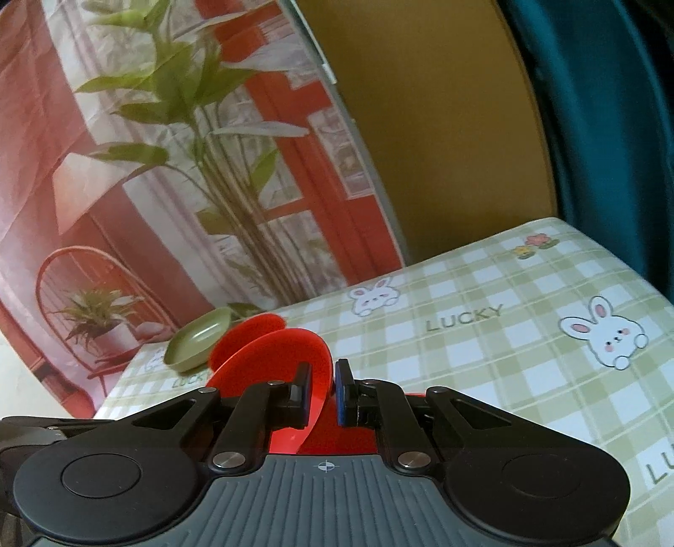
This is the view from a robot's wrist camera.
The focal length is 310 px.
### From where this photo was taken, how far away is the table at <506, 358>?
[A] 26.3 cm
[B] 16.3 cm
A

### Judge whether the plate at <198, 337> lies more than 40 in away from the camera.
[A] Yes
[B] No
B

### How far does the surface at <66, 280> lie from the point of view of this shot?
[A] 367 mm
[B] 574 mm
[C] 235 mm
B

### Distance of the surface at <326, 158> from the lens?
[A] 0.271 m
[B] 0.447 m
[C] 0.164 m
B

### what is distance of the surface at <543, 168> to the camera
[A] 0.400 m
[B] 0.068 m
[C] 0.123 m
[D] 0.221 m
A

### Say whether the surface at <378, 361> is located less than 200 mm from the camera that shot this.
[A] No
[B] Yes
A

